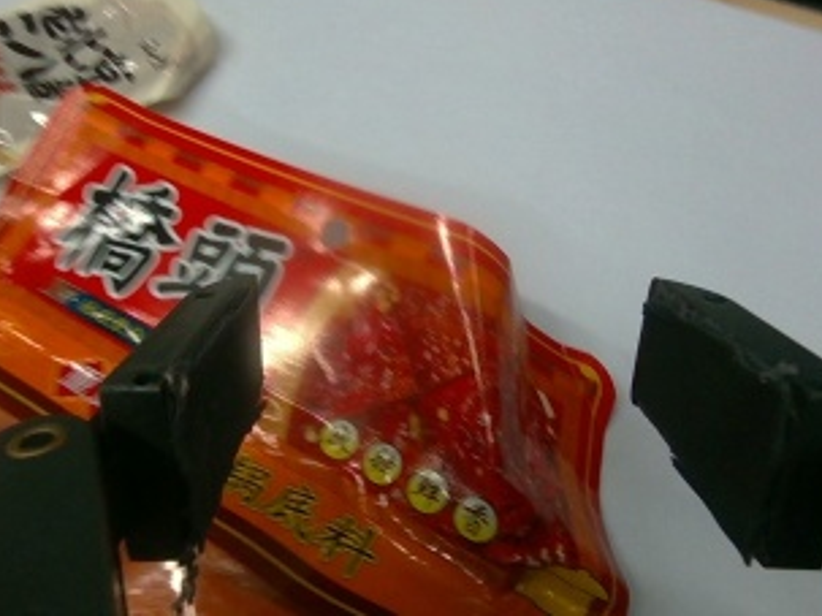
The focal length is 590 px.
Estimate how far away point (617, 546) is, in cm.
12.9
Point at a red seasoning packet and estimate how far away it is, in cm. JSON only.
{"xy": [413, 492], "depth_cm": 12.1}
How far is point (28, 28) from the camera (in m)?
0.219
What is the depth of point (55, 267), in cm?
15.7
